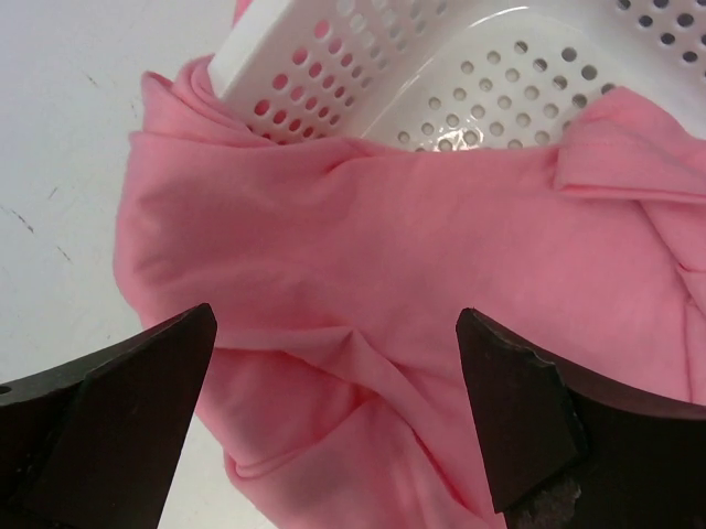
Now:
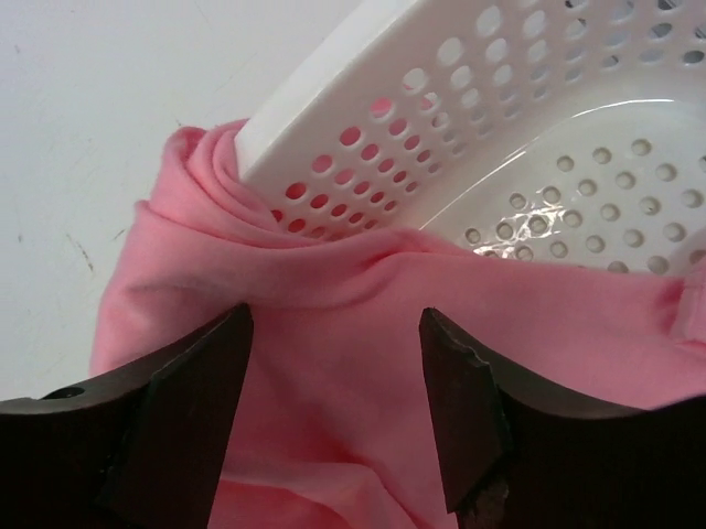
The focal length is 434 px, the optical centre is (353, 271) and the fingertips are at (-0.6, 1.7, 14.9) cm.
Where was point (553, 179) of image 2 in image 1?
[459, 81]
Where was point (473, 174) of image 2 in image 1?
[396, 85]
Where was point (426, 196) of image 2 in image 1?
[361, 109]
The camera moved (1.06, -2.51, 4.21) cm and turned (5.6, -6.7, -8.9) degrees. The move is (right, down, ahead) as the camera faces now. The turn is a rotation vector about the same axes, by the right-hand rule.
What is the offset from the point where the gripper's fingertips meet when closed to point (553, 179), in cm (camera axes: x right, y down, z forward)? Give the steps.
Same point in image 1: (459, 81)
Lens distortion: small
Without the rotation = (459, 81) rotated by (-5.6, 6.7, 8.9) degrees = (535, 146)
Disparity in y = 146 - 179 = -33 px
Pixels from centre = 146 - 271 = -125 px
Depth = (focal length × move down - pixels from centre × move ahead) / disparity = (434 × (-2.51) - (-125) × 4.21) / (-33) = (-1089.34 - (-526.25)) / (-33) = -563.09 / (-33) = 17.1 cm
Right of the camera = (x - centre x) × depth / focal length = (553 - 353) × 17.1 / 434 = 7.9 cm
Down from the camera = (y - centre y) × depth / focal length = (179 - 271) × 17.1 / 434 = -3.6 cm
From the fingertips = (right, down, depth) - fingertips = (7.9, -3.6, 17.1) - (-0.6, 1.7, 14.9) = (8.5, -5.3, 2.2) cm
Between the fingers? no
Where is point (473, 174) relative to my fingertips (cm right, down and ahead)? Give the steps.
Same point in image 1: (396, 85)
Lens distortion: small
Without the rotation = (396, 85) rotated by (-5.6, 6.7, 8.9) degrees = (470, 142)
Disparity in y = 142 - 174 = -32 px
Pixels from centre = 142 - 271 = -129 px
Depth = (focal length × move down - pixels from centre × move ahead) / disparity = (434 × (-2.51) - (-129) × 4.21) / (-32) = (-1089.34 - (-543.09)) / (-32) = -546.25 / (-32) = 17.1 cm
Right of the camera = (x - centre x) × depth / focal length = (473 - 353) × 17.1 / 434 = 4.7 cm
Down from the camera = (y - centre y) × depth / focal length = (174 - 271) × 17.1 / 434 = -3.8 cm
From the fingertips = (right, down, depth) - fingertips = (4.7, -3.8, 17.1) - (-0.6, 1.7, 14.9) = (5.3, -5.5, 2.2) cm
Between the fingers? no
